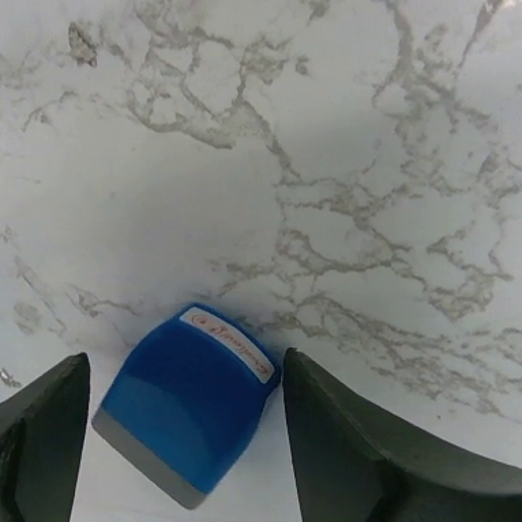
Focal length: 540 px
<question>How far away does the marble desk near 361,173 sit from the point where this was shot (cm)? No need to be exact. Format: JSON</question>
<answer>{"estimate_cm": 13}</answer>
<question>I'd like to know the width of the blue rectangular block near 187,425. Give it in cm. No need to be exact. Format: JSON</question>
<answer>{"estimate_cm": 4}</answer>
